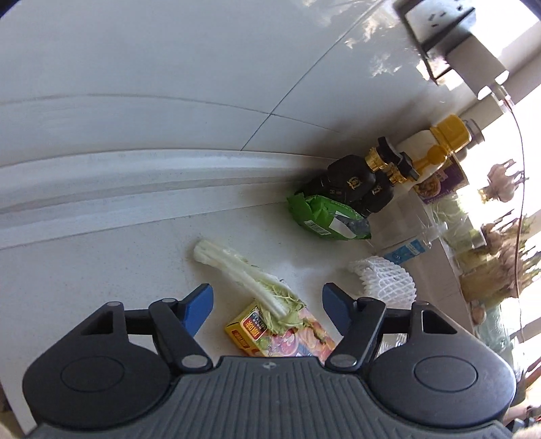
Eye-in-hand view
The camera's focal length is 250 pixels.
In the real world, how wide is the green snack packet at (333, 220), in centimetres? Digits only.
4.8

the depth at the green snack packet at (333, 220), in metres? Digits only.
0.285

